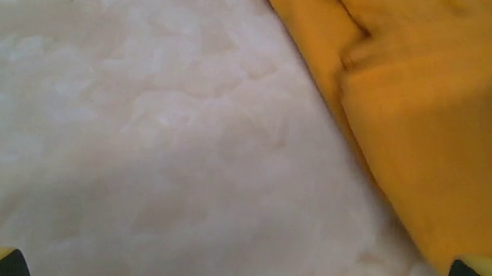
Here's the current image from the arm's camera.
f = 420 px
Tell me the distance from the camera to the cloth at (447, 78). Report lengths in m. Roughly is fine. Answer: Looks like 0.24 m.
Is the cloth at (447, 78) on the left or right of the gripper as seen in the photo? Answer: It's right for the cloth at (447, 78).
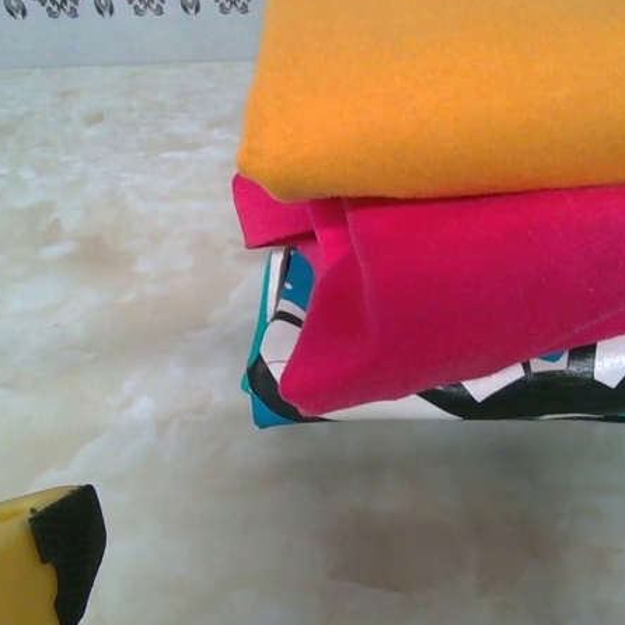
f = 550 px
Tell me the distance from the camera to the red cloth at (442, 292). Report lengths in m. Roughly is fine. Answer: Looks like 0.12 m.
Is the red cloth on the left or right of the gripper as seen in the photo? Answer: It's right for the red cloth.
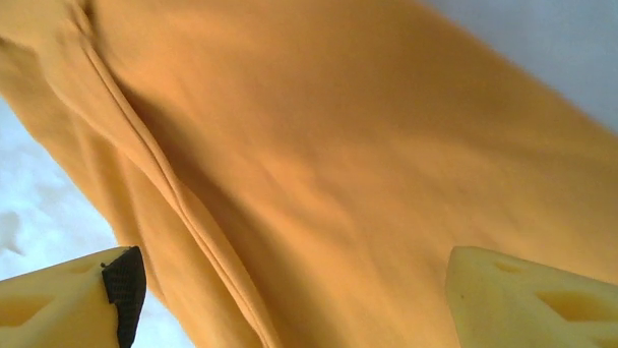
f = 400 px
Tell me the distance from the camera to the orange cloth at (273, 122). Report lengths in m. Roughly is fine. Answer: Looks like 0.18 m.
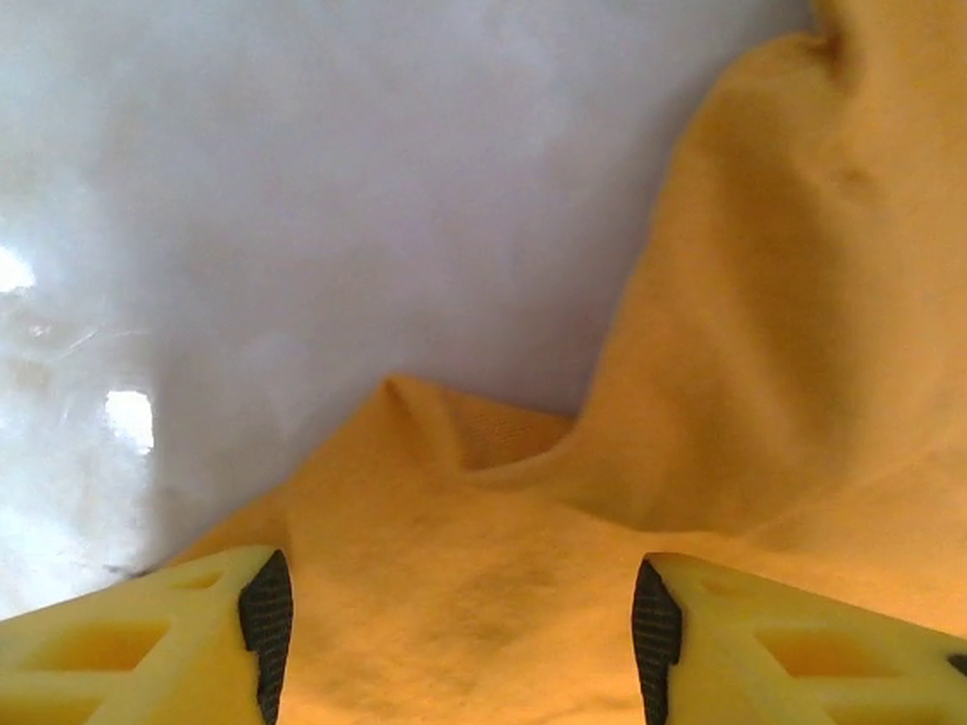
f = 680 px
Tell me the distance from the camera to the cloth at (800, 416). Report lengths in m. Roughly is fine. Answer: Looks like 0.10 m.
